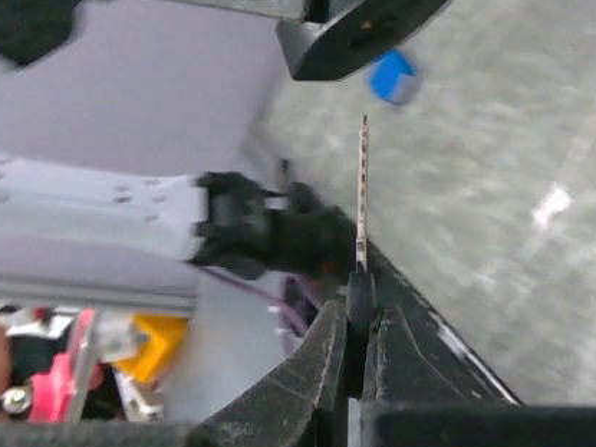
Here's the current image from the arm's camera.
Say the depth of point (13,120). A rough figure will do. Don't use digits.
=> Seven hundred ninety-six millimetres
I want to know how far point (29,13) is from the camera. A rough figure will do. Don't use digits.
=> Three hundred eighteen millimetres
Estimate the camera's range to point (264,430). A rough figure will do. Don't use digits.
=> Seventy-four millimetres
